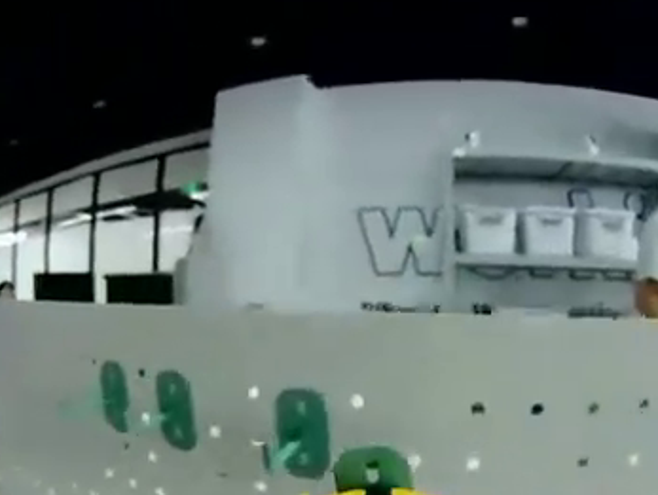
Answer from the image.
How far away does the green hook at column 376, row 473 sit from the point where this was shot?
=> 0.4 feet
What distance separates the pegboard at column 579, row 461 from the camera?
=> 0.4 feet
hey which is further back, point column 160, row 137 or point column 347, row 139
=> point column 160, row 137
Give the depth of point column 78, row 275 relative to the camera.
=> 8.6 feet
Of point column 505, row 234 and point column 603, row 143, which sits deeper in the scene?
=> point column 603, row 143
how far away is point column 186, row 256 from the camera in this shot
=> 8.7 feet
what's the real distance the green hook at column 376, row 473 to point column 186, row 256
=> 9.0 feet
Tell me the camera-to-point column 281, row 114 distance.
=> 9.1 feet
